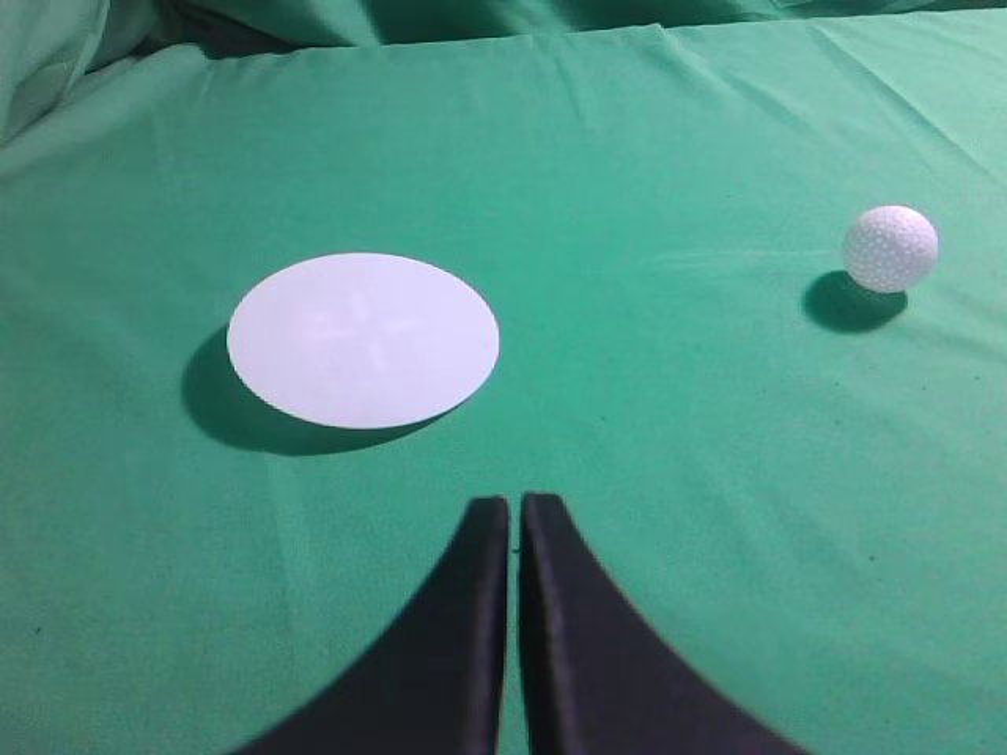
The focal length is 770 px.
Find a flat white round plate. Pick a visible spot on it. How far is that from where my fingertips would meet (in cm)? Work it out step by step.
Where the fingertips would meet: pixel (518, 553), depth ~ 12.0 cm
Flat white round plate: pixel (365, 340), depth ~ 35.0 cm
Forward = object depth - fingertip depth = 35.0 - 12.0 = 23.0 cm
Right of the fingertips ~ -6.5 cm
Down from the fingertips ~ -3.6 cm
Total distance = sqrt(forward**2 + right**2 + down**2) = sqrt(23.0**2 + (-6.5)**2 + (-3.6)**2) = 24.2 cm
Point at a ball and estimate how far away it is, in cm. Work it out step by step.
Pixel: (889, 249)
Edges: (886, 207), (895, 293)
Size in pixels = sqrt((895 - 886)**2 + (293 - 207)**2) = 86 px
Actual size ~ 4.0 cm
Depth = focal length * actual size / size in pixels = 770 * 4.0 / 86 = 35.8 cm
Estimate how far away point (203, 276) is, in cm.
40.3
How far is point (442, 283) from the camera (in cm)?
38.4
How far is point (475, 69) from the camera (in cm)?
62.0
